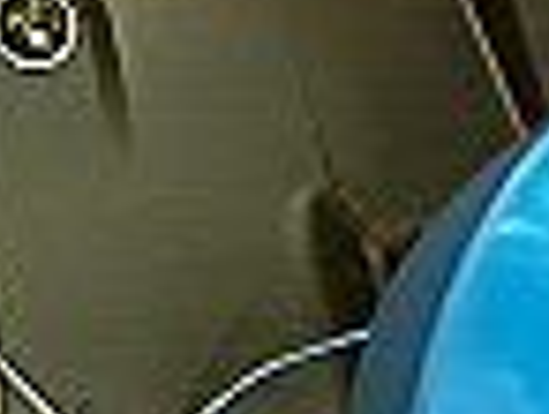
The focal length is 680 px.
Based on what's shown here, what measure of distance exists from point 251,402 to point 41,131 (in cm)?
20.6

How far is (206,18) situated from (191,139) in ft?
0.285

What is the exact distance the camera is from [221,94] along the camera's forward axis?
446mm

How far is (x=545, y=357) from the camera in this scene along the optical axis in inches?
7.69

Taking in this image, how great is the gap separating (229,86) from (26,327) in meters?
0.196

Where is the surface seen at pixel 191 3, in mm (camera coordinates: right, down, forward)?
(-56, -138, 455)

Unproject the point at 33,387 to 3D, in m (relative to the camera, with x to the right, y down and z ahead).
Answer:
(-0.134, 0.100, 0.378)

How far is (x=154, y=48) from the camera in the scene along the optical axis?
17.31 inches

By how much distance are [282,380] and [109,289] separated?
0.381ft

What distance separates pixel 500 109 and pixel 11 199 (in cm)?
38.3

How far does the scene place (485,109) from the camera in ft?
1.821

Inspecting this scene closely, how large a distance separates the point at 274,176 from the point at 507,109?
229 mm

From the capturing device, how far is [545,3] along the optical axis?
1.824 ft

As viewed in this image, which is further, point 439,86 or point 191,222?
point 439,86

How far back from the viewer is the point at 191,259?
41.7cm

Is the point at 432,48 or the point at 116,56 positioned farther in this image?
the point at 432,48

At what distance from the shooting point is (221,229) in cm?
42.5

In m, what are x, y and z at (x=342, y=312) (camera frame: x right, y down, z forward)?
(0.041, 0.065, 0.429)

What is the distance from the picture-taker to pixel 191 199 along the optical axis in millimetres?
425

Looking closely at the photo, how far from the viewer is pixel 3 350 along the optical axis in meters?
0.379

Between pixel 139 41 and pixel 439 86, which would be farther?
pixel 439 86
